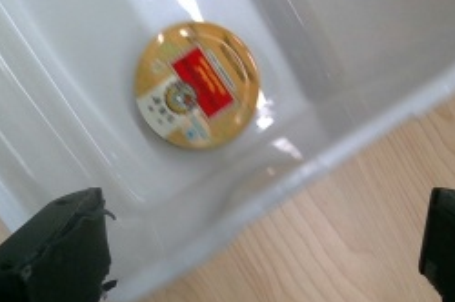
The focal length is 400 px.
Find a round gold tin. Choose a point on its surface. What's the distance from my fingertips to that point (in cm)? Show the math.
Where the fingertips would meet: pixel (263, 210), depth ≈ 11.2 cm
Round gold tin: pixel (199, 84), depth ≈ 23.1 cm
Ahead = object depth - fingertip depth = 23.1 - 11.2 = 11.9 cm
Right of the fingertips ≈ -2.8 cm
Down from the fingertips ≈ -6.6 cm
Total distance = √(ahead² + right² + down²) = √(11.9² + (-2.8)² + (-6.6)²) = 13.9 cm
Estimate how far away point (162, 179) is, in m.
0.243
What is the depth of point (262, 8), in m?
0.244
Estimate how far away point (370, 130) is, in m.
0.262
